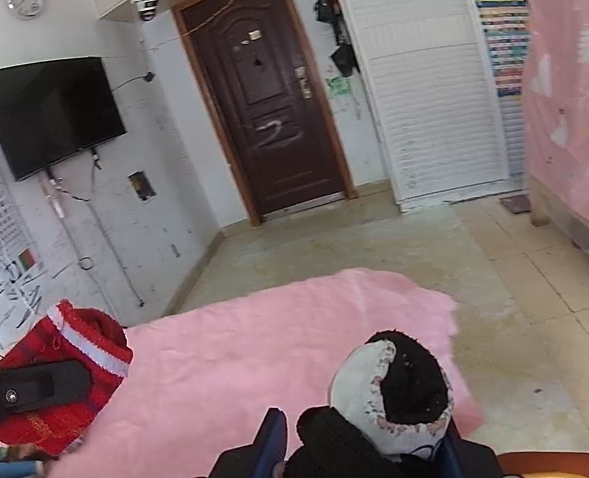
Between point (515, 123) and point (545, 454), the one more in the foreground is point (545, 454).
Point (343, 123) appears at a camera distance of two hundred eighty-five centimetres.
Ranking point (388, 250) and point (307, 125) by depth, the farther comes out as point (307, 125).
Measured from the camera, the farther of point (247, 94) and point (112, 210) is point (247, 94).
The estimated distance from point (515, 123) to point (545, 454) is two hundred twenty-nine centimetres.
